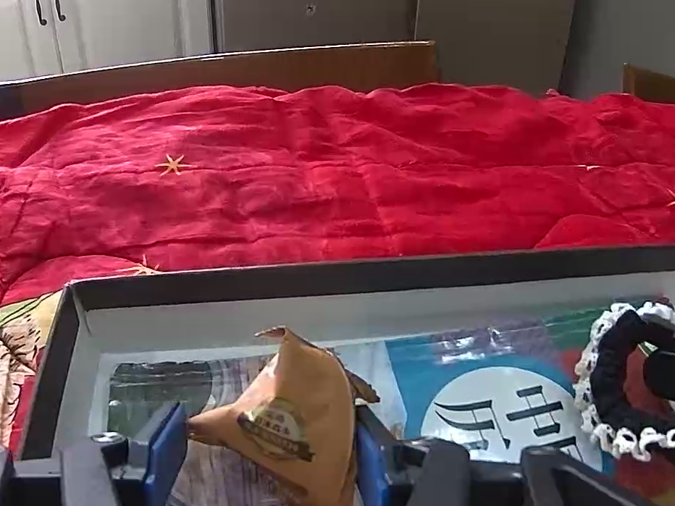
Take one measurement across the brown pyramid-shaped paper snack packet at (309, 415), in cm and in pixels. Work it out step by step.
Physical size ≈ 3.3 cm
Edges: (269, 473), (343, 368)
Size in pixels = √((343 - 269)² + (473 - 368)²) = 128 px
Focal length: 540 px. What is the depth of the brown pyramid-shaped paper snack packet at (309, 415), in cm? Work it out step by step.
Depth = focal length × physical size / size in pixels = 540 × 3.3 / 128 = 13.9 cm
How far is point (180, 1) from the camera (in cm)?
136.4
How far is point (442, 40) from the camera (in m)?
1.155
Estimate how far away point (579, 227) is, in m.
0.277
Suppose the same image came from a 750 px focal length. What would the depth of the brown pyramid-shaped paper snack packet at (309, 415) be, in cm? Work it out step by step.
Depth = focal length × physical size / size in pixels = 750 × 3.3 / 128 = 19.3 cm
